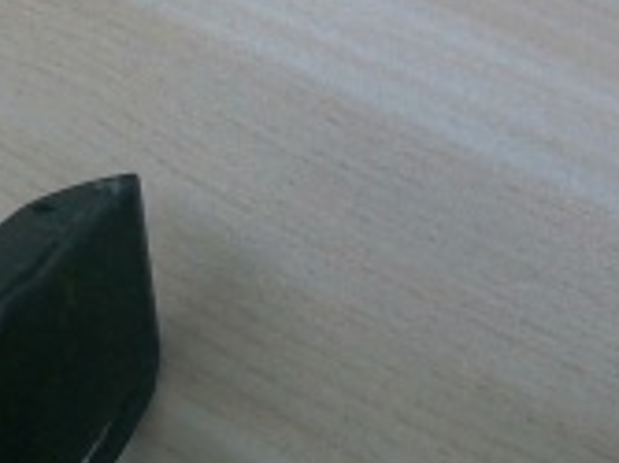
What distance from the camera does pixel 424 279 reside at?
0.340 feet

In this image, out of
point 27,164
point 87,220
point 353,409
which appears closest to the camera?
point 87,220

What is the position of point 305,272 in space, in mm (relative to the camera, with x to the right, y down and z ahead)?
(0, 5, 107)

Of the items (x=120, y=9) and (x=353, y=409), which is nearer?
(x=353, y=409)

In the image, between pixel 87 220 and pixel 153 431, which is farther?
pixel 153 431

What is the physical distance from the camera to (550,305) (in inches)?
3.92

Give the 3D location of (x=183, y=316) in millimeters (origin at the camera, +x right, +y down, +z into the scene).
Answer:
(-15, 10, 107)

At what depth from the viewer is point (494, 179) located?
107mm

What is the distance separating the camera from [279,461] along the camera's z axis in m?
0.098

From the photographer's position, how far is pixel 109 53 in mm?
125

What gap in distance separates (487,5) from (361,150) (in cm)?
3.1

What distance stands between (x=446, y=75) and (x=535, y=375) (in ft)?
0.146

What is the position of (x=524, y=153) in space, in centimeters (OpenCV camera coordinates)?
(3.0, -1.1, 10.8)

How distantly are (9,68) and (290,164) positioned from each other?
0.151ft

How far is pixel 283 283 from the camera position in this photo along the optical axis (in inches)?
4.19

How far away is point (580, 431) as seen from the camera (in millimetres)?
93

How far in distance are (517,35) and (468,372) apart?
0.167ft

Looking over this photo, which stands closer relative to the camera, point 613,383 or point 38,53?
point 613,383

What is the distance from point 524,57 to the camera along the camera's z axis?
0.114 metres

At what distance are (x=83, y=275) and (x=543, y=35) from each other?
2.93 inches

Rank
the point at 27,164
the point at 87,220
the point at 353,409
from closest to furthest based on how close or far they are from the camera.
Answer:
1. the point at 87,220
2. the point at 353,409
3. the point at 27,164

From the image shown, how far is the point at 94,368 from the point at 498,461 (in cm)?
4.6

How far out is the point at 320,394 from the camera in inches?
3.95
